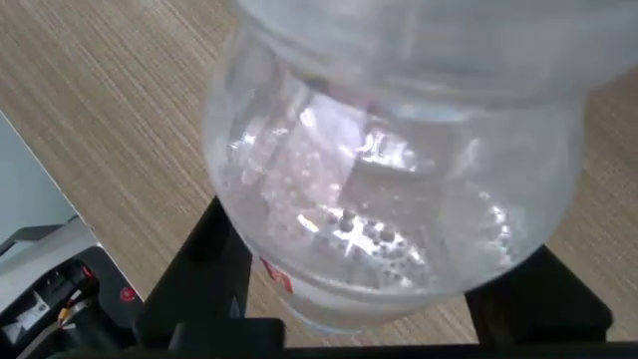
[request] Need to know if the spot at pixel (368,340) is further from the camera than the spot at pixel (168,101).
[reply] No.
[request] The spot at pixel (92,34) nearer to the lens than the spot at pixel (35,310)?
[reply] Yes.
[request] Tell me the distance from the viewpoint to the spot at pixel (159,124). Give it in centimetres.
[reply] 21.6
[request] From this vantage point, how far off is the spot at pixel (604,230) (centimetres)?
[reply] 20.7
